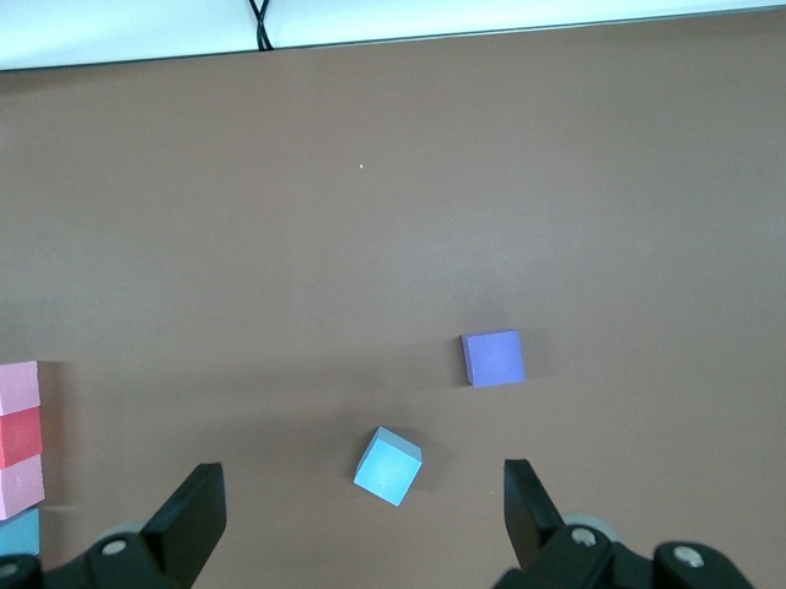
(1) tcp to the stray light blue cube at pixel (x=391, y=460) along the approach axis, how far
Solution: roughly 37 centimeters
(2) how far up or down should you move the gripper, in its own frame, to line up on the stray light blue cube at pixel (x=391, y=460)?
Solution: down: 17 centimeters
